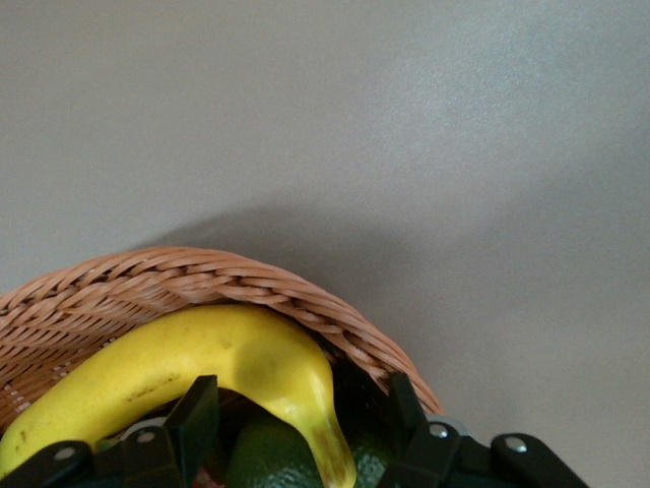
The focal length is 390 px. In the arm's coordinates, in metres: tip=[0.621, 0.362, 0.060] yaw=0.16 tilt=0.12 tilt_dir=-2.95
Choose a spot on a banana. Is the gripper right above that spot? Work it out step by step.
Banana: at (260, 356)
Where the gripper would land: (301, 388)
Gap right in the picture ≈ -0.016 m
Gap up in the picture ≈ 0.016 m
Picture right, in the arm's axes = (cos(yaw), sin(yaw)) = (cos(0.16), sin(0.16)) = (0.987, 0.159)
Picture up, in the arm's axes = (-sin(yaw), cos(yaw)) = (-0.159, 0.987)
Move = gap right × picture right + gap up × picture up = -0.016 × (0.987, 0.159) + 0.016 × (-0.159, 0.987) = (-0.018, 0.013) m
Goal = tip + move = (0.621, 0.362) + (-0.018, 0.013) = (0.603, 0.375) m
Length of the move = √((-0.018)² + 0.013²) = 0.022 m
Lined up (within 0.02 m)? 0.022 ≥ 0.02, so no
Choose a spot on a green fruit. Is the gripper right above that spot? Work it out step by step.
Green fruit: at (271, 454)
Where the gripper would land: (301, 388)
Gap right in the picture ≈ -0.011 m
Gap up in the picture ≈ -0.024 m
Picture right, in the arm's axes = (cos(yaw), sin(yaw)) = (cos(0.16), sin(0.16)) = (0.987, 0.159)
Picture up, in the arm's axes = (-sin(yaw), cos(yaw)) = (-0.159, 0.987)
Move = gap right × picture right + gap up × picture up = -0.011 × (0.987, 0.159) + (-0.024) × (-0.159, 0.987) = (-0.007, -0.025) m
Goal = tip + move = (0.621, 0.362) + (-0.007, -0.025) = (0.614, 0.337) m
Length of the move = √((-0.007)² + (-0.025)²) = 0.026 m
Lined up (within 0.02 m)? 0.026 ≥ 0.02, so no
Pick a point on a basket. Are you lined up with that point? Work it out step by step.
Basket: at (71, 310)
Where the gripper would land: (301, 388)
Gap right in the picture ≈ -0.100 m
Gap up in the picture ≈ 0.032 m
Picture right, in the arm's axes = (cos(yaw), sin(yaw)) = (cos(0.16), sin(0.16)) = (0.987, 0.159)
Picture up, in the arm's axes = (-sin(yaw), cos(yaw)) = (-0.159, 0.987)
Move = gap right × picture right + gap up × picture up = -0.100 × (0.987, 0.159) + 0.032 × (-0.159, 0.987) = (-0.104, 0.016) m
Goal = tip + move = (0.621, 0.362) + (-0.104, 0.016) = (0.517, 0.378) m
Length of the move = √((-0.104)² + 0.016²) = 0.105 m
Lined up (within 0.02 m)? 0.105 ≥ 0.02, so no
